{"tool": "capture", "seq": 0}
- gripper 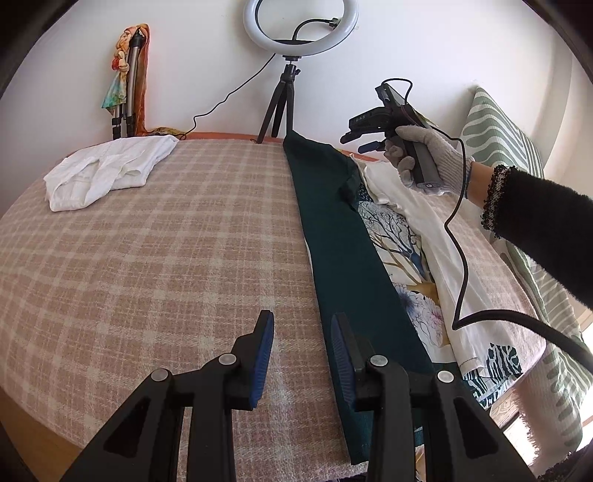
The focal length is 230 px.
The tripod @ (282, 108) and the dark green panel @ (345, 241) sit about 406 mm from each other.
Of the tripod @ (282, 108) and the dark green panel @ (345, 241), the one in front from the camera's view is the dark green panel.
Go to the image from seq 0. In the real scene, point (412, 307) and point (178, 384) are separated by 218 mm, point to point.
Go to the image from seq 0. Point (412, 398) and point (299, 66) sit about 617 mm from each other.
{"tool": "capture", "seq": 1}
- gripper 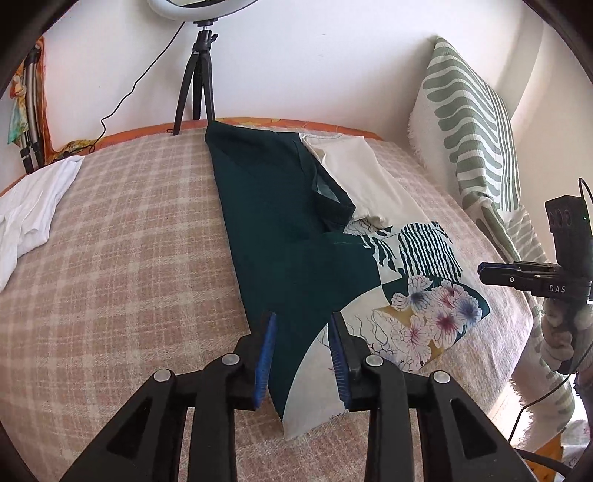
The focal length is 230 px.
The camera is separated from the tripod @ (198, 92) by 326 mm.
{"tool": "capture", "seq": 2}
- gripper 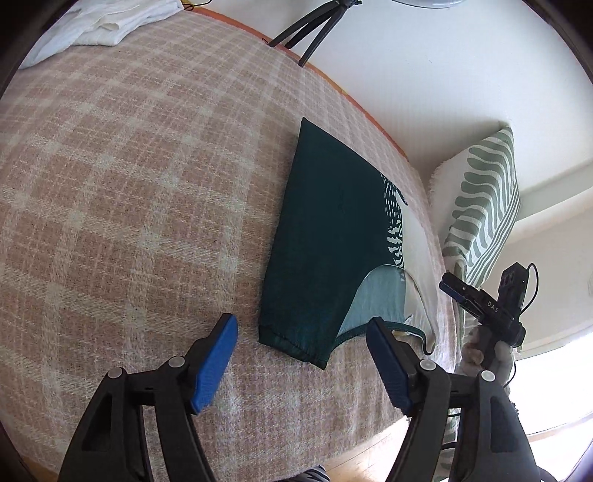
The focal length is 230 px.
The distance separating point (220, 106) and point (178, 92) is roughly 41 mm.
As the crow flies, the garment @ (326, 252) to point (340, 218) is 37 mm.
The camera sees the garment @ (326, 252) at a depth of 171 mm.
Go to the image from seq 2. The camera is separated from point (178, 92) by 133 mm.
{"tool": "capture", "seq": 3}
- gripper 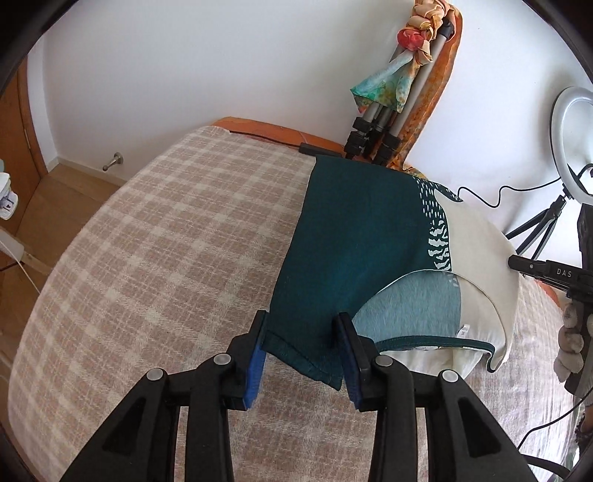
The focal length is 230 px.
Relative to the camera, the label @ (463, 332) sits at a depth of 146 mm.
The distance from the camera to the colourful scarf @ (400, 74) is 205 mm.
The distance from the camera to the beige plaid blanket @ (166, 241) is 187 mm.
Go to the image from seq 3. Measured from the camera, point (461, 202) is 225 mm away.
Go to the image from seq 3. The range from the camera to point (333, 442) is 120 mm.
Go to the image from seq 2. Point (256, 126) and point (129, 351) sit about 195 mm from each other.
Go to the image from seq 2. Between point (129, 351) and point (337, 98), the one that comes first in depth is point (129, 351).
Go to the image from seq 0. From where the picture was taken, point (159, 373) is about 64 mm away.
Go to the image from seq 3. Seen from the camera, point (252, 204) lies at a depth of 236 mm.
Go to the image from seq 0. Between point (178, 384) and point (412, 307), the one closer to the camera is point (178, 384).
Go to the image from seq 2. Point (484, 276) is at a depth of 762 mm.
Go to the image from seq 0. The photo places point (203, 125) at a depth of 487 mm.
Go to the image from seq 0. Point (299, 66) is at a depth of 409 mm.
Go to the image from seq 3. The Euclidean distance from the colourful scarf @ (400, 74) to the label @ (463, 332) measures 307 mm.
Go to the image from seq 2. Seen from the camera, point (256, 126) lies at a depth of 179 mm.
